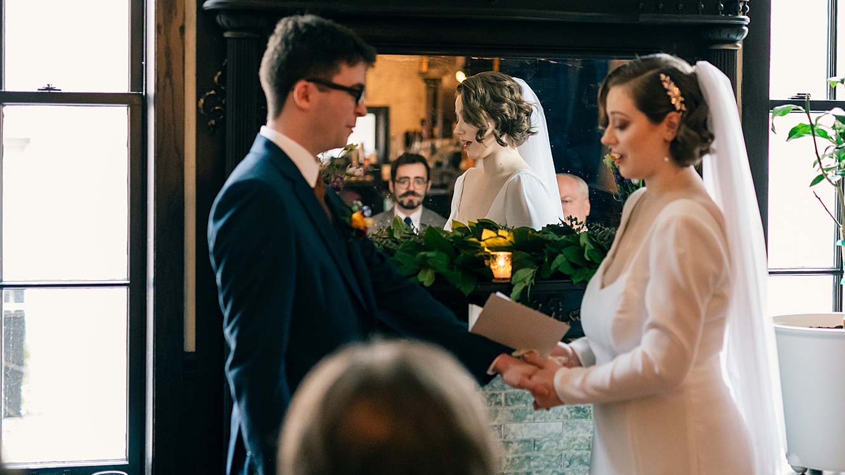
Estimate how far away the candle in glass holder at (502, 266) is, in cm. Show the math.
Edges: (500, 251), (500, 280)
Actual size ≈ 9.6 cm
Apparent size = 280 − 251 = 29 px
Focal length ≈ 850 px
Depth = focal length × actual size ÷ apparent size = 850 × 9.6 ÷ 29 = 281.4 cm
